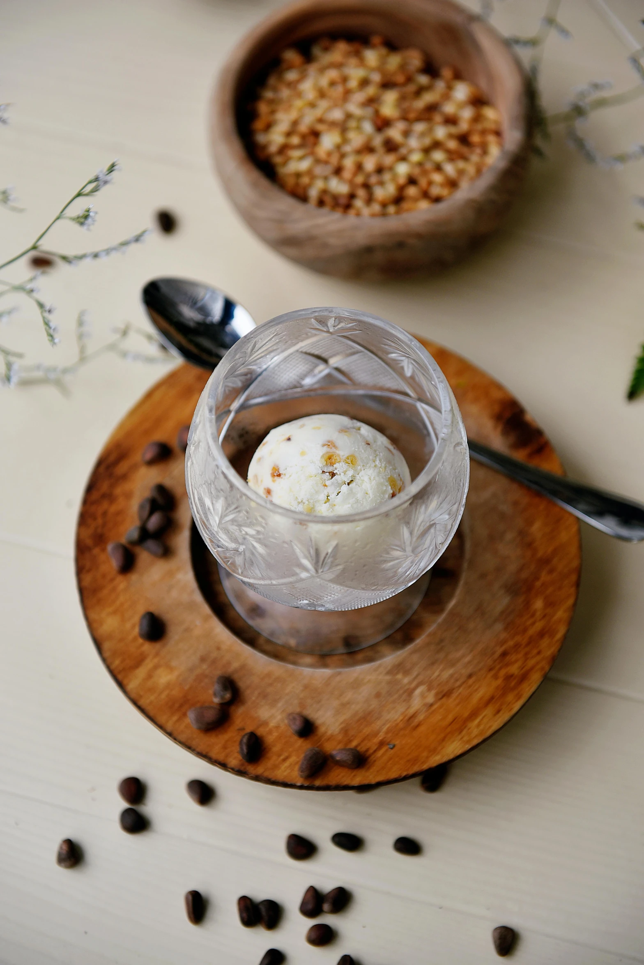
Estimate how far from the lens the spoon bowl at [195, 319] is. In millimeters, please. Roughly 370 mm.
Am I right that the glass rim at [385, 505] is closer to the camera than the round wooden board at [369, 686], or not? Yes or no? Yes.
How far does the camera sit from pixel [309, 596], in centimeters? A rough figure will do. Roughly 31 cm.
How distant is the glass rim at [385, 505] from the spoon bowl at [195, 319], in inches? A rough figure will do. Roughly 5 in.
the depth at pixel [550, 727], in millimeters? Roughly 349 mm.
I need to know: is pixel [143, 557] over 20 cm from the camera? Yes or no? Yes.
